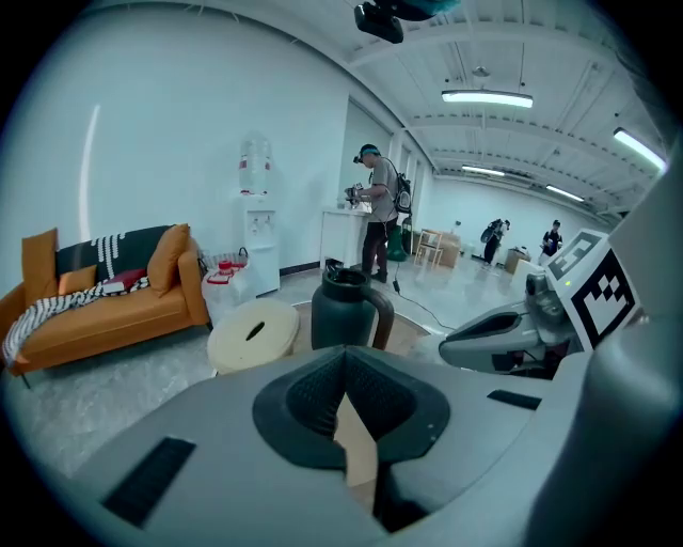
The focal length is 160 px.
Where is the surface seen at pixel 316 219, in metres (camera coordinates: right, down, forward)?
(-0.331, -0.626, 1.973)

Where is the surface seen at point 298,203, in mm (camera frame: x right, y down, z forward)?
(-500, -739, 1709)

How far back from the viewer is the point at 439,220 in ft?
15.866

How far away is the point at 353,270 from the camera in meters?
0.351

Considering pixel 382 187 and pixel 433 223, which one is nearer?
pixel 382 187

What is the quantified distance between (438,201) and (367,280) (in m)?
5.868

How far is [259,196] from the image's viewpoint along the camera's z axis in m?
1.182

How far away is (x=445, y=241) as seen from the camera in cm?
317.5

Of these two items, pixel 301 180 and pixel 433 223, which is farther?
pixel 433 223

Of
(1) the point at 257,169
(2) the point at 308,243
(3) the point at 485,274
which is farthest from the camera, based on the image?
(3) the point at 485,274

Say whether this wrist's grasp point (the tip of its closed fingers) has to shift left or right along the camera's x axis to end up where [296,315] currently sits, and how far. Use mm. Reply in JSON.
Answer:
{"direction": "left", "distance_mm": 113}

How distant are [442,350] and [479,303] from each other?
92.64 inches

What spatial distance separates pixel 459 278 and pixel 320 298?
3.161 m

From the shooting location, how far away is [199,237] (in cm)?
108.3

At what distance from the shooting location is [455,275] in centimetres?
270.5

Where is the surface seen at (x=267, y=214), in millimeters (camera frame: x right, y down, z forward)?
(-619, -451, 1218)

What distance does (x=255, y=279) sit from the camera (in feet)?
4.226

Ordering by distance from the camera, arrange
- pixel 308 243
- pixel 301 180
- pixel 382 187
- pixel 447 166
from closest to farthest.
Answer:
pixel 382 187 → pixel 301 180 → pixel 308 243 → pixel 447 166

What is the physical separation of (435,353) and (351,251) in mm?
1807

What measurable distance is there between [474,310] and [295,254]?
227.4 cm

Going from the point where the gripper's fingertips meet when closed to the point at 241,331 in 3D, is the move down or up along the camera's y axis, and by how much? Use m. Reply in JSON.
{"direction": "down", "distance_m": 0.068}

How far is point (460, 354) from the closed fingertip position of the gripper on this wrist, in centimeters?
10.9

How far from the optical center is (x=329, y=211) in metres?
1.918

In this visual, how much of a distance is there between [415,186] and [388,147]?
1.943 m

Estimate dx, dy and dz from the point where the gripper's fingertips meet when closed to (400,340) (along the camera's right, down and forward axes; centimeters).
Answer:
(18.0, 17.7, 36.8)

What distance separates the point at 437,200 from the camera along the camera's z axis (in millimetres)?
4717

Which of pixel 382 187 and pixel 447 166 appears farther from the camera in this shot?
pixel 447 166
